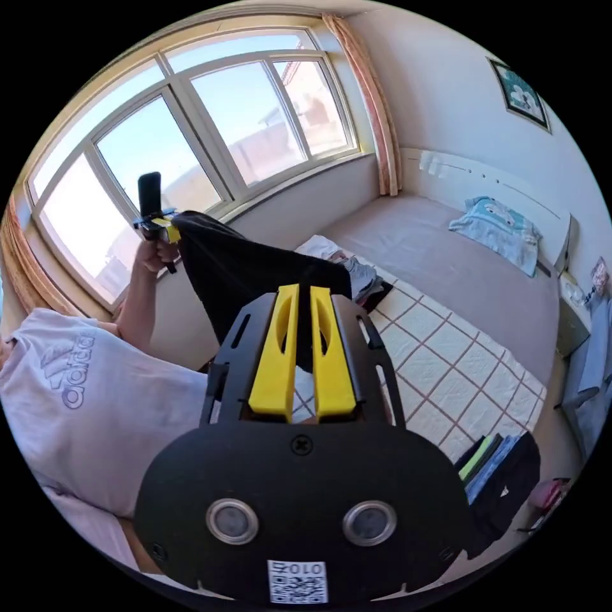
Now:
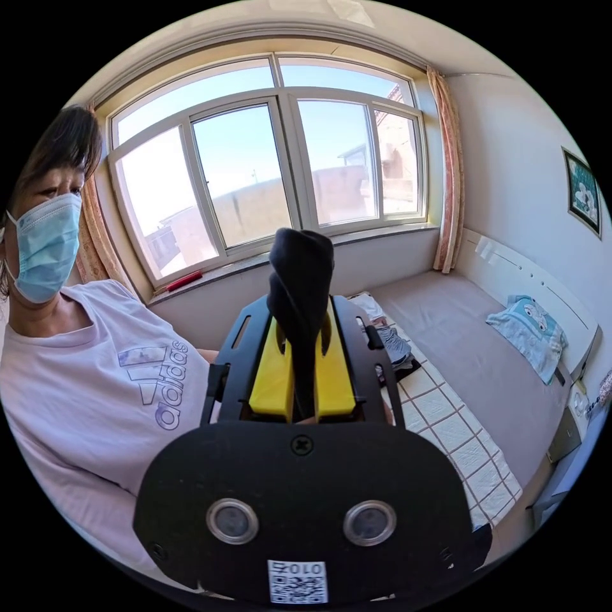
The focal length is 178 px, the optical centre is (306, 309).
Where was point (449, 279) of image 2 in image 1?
[399, 200]
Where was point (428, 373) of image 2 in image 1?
[404, 291]
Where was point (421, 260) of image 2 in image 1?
[364, 189]
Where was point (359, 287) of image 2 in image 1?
[308, 231]
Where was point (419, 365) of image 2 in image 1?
[391, 286]
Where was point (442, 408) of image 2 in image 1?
[429, 321]
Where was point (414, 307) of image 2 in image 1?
[370, 235]
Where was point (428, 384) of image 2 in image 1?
[406, 301]
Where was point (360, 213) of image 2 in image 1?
[288, 162]
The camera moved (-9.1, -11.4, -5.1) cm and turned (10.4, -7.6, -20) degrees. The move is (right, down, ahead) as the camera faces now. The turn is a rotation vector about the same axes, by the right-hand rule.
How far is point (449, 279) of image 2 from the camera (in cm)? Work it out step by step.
In image 1: (399, 200)
Lens distortion: too large to triangulate
Depth by eye ≈ 162.0 cm
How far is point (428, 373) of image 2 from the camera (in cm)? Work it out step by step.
In image 1: (404, 291)
Lens distortion: too large to triangulate
Depth by eye ≈ 91.0 cm
